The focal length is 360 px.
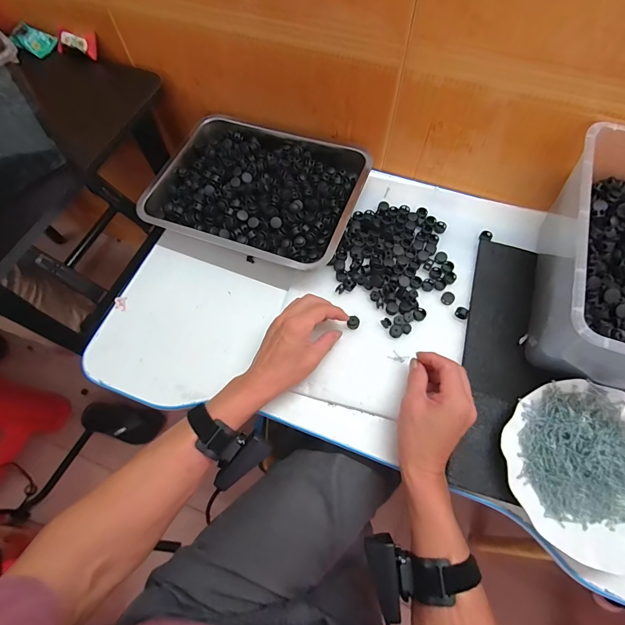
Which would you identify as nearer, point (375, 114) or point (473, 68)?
point (473, 68)

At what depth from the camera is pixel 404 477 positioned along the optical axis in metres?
0.379

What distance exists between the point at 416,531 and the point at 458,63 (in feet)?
1.743

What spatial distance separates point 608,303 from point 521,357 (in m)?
0.110

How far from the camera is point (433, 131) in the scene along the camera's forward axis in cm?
52.3

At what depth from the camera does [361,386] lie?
0.460 metres

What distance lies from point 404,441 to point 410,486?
0.143ft

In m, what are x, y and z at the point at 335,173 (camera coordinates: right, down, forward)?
(0.037, -0.226, 0.581)

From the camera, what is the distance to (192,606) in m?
0.402

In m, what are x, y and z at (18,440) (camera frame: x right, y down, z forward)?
(-0.831, 0.362, 1.010)

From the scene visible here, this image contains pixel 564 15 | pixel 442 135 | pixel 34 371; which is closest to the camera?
pixel 564 15

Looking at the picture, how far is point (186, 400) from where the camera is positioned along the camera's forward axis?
18.20 inches

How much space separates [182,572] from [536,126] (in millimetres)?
714

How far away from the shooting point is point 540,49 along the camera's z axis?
15.51 inches

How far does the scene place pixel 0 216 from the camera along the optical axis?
505 mm

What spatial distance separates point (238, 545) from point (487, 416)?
335 mm

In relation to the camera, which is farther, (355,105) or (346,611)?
(355,105)

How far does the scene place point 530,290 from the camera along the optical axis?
1.628 ft

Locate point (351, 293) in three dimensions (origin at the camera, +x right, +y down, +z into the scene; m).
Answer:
(0.055, -0.026, 0.506)

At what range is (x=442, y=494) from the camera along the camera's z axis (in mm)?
365

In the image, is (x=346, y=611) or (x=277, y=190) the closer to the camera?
(x=346, y=611)

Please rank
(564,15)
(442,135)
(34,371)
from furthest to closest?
(34,371)
(442,135)
(564,15)

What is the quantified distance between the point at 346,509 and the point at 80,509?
289 millimetres
